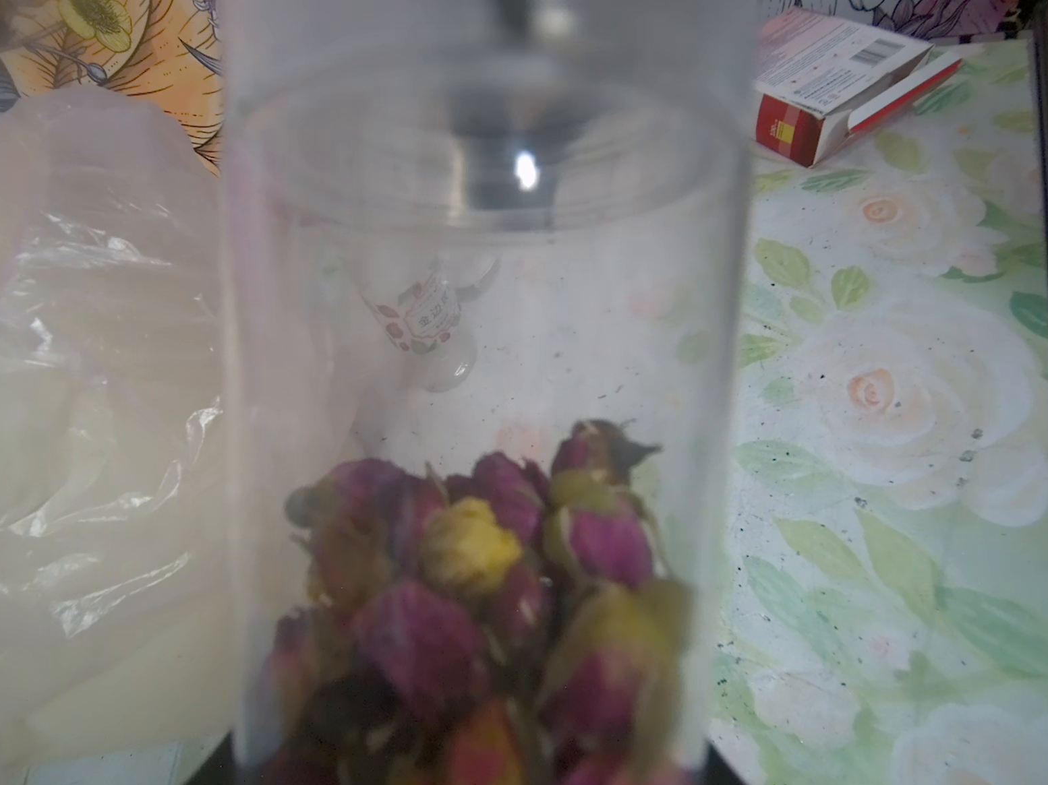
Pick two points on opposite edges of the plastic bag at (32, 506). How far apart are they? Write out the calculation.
Actual size ~ 24.4 cm
Opposite edges: (32, 99), (32, 763)
Size in pixels = 763 - 99 = 664 px
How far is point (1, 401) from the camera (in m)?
0.10
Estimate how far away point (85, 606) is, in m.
0.13
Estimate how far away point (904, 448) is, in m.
0.27
